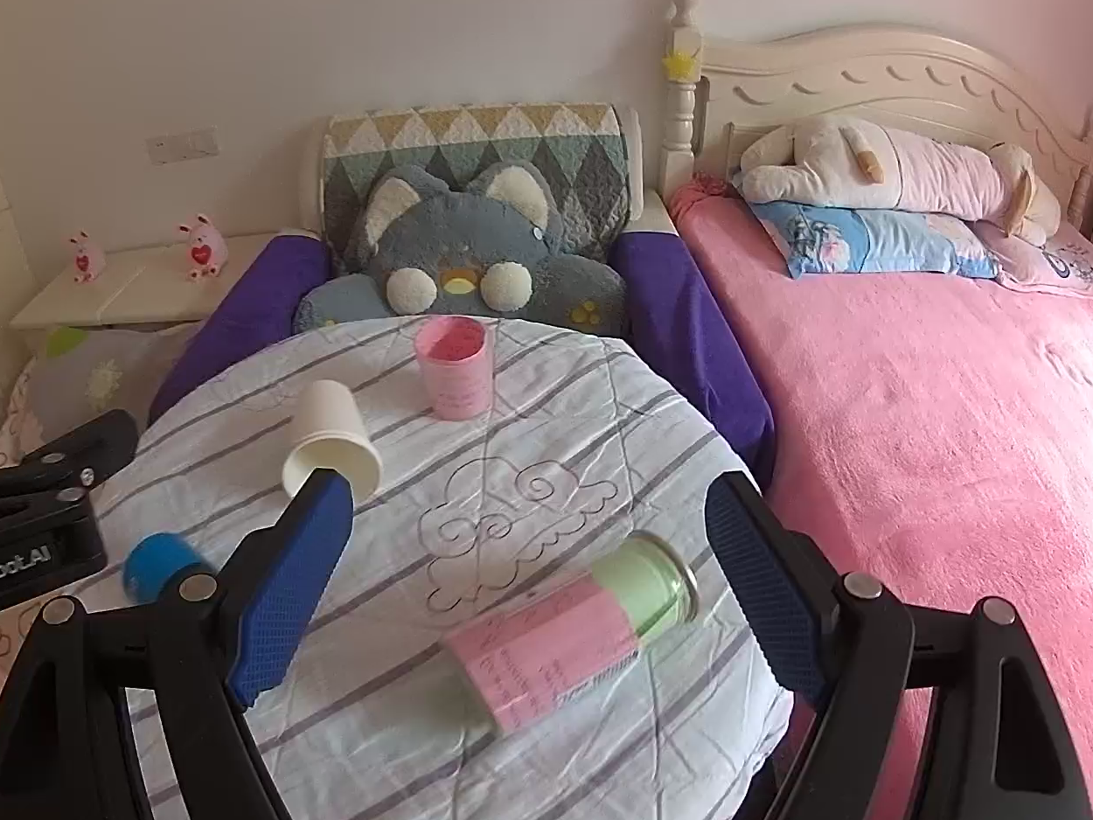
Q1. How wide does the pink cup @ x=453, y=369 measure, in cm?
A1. Approximately 6.1 cm.

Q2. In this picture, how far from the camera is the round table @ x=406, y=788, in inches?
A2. Approximately 8.5 in.

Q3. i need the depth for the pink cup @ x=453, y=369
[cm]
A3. Approximately 42.8 cm.

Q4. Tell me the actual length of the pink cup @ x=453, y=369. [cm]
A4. Approximately 9.1 cm.

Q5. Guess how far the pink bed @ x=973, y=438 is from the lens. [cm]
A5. Approximately 57.7 cm.

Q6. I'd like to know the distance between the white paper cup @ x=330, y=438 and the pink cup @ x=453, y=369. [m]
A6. Approximately 0.117 m.

